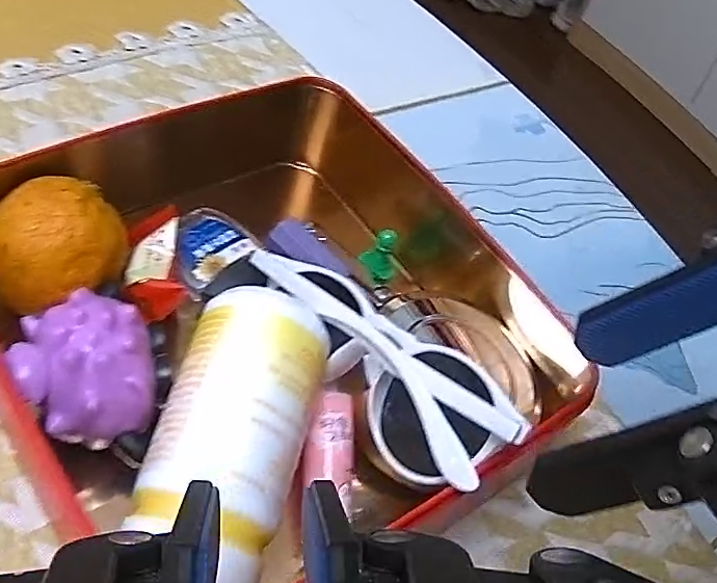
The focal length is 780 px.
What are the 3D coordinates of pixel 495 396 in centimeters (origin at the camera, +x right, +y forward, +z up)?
(4.3, 23.9, -3.2)

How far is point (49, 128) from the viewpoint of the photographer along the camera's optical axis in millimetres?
365

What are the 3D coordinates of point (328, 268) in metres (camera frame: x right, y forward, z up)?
(-0.012, 0.317, 0.009)

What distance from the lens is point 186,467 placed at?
0.21 metres

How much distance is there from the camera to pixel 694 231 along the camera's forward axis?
5.685ft

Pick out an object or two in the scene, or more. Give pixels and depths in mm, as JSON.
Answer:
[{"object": "red tin", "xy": [416, 203], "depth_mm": 330}, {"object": "purple spiky toy", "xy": [87, 366], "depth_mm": 232}, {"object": "orange ball", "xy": [54, 239], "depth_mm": 254}, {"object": "green pin", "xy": [380, 250], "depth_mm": 351}]

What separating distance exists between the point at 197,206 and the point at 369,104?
14.6 cm

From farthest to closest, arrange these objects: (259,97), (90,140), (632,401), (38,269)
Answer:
1. (632,401)
2. (259,97)
3. (90,140)
4. (38,269)

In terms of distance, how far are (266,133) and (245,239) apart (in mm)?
59

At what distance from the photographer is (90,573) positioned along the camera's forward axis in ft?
0.30

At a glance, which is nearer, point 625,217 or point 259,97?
point 259,97

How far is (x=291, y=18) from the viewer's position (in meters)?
0.48

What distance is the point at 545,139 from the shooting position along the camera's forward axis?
0.47m

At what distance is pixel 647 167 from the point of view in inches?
72.49

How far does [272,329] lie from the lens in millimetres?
243

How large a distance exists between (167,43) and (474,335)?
254 mm

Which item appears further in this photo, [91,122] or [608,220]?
[608,220]

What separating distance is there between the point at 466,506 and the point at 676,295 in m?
0.12
